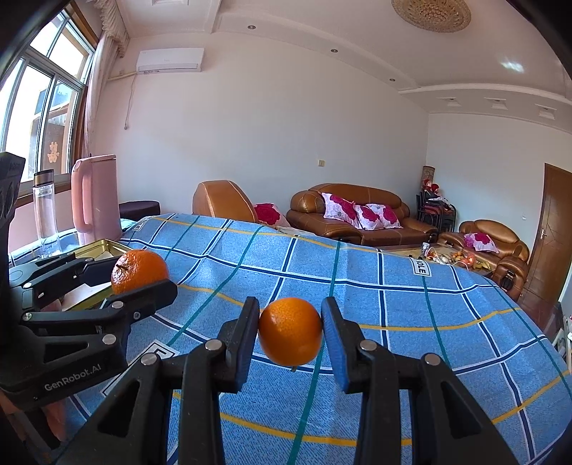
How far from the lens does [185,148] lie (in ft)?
6.92

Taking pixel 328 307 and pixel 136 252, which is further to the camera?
pixel 136 252

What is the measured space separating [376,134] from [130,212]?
11.513 feet

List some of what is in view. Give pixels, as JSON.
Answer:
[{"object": "tin", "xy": [95, 247]}, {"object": "clear bottle", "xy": [44, 211]}, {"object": "pink jug", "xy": [94, 199]}]

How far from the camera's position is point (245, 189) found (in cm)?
256.1

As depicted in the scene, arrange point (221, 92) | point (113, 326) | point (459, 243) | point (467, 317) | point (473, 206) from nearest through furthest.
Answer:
1. point (113, 326)
2. point (467, 317)
3. point (221, 92)
4. point (459, 243)
5. point (473, 206)

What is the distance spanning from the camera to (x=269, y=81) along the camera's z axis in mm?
2158

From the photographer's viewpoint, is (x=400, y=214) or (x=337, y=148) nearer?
(x=337, y=148)

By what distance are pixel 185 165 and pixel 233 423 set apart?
8.449ft

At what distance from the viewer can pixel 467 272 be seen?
12.25 inches

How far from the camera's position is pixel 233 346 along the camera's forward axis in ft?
0.25

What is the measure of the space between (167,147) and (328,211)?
78.68 inches

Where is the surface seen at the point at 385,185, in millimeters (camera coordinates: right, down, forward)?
(1632, -1027, 3357)

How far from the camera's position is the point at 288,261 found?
357mm

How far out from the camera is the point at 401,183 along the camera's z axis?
3499mm

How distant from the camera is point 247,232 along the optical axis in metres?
0.41

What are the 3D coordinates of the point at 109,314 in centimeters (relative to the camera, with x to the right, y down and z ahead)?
(-8.9, 3.4, 7.9)

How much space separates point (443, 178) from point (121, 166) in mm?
5147
